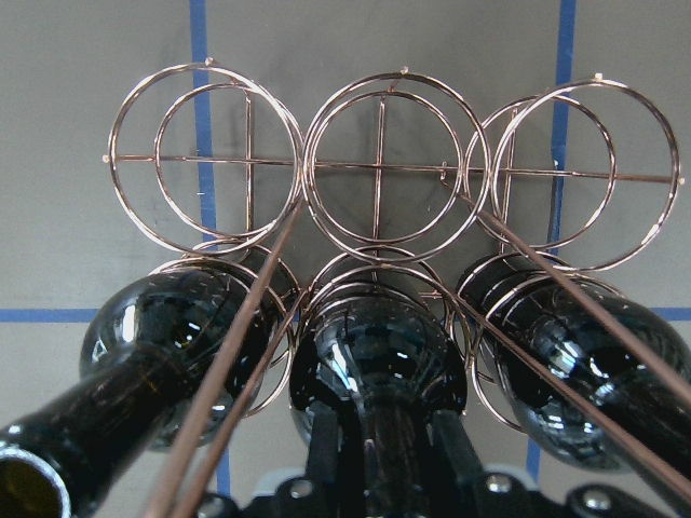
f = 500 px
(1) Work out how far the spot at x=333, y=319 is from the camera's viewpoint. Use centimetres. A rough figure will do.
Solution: 19
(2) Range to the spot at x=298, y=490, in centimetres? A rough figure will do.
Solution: 11
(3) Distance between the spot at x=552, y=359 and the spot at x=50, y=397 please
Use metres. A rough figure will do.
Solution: 0.36
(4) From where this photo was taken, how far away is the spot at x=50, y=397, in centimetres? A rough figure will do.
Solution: 37
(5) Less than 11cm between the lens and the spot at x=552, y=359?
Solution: no
